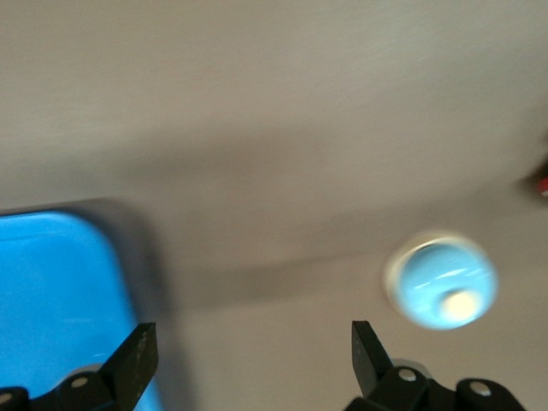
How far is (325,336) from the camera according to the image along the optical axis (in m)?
0.26

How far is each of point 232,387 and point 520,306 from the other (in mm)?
231

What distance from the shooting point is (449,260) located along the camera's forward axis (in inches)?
7.96

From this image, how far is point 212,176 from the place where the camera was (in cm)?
22.1

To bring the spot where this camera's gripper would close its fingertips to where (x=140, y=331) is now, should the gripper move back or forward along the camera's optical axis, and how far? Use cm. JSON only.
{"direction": "back", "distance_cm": 2.7}

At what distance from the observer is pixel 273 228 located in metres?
0.23

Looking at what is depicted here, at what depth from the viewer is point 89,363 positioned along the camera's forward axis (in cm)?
26.6

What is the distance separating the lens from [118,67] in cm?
20.3

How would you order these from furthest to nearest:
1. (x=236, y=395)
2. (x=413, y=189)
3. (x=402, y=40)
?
1. (x=236, y=395)
2. (x=413, y=189)
3. (x=402, y=40)

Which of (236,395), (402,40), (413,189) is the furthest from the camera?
(236,395)

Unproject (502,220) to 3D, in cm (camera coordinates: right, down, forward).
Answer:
(15.4, 0.9, 22.3)

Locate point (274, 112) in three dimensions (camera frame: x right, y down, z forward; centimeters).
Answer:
(-0.1, -5.9, 20.8)

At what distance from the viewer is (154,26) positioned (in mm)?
195

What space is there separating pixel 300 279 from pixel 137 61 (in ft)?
0.59

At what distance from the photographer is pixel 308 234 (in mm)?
231

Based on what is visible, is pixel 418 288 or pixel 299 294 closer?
pixel 418 288

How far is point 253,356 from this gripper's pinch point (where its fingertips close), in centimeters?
11.6

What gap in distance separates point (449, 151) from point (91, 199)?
0.24m

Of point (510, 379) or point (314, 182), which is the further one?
point (510, 379)

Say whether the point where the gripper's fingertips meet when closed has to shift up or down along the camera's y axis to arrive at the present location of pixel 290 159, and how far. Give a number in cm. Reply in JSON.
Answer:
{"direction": "up", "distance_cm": 9.0}

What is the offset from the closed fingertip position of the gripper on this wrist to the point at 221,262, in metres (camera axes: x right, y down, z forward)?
(-0.029, -0.020, 0.075)

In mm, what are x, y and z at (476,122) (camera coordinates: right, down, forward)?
(125, -52, 205)

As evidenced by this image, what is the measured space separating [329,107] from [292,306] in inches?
5.70

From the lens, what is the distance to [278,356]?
0.26m

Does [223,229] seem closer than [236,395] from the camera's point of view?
Yes

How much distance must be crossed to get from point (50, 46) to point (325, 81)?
170mm

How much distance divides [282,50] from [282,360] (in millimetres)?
225
